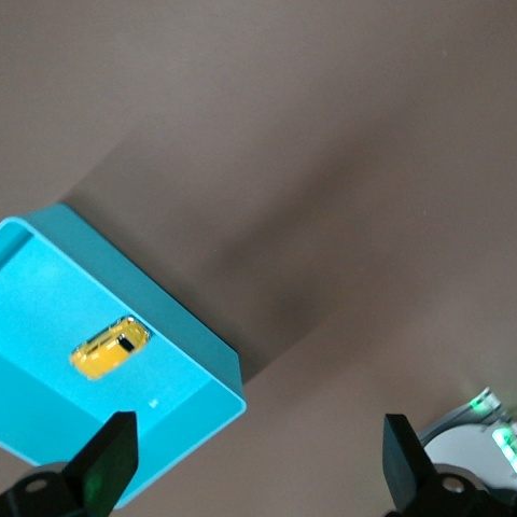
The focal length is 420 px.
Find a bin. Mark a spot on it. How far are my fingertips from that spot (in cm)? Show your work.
Where the fingertips would meet: at (262, 420), depth ≈ 16.4 cm
Bin: at (190, 329), depth ≈ 50.9 cm
Forward = object depth − fingertip depth = 50.9 − 16.4 = 34.5 cm
Right of the fingertips ≈ -11.0 cm
Down from the fingertips ≈ 1.8 cm
Straight-line distance = √(forward² + right² + down²) = √(34.5² + (-11.0)² + 1.8²) = 36.3 cm
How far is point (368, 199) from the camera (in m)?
0.511
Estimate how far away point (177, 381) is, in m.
0.588
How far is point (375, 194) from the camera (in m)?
0.510
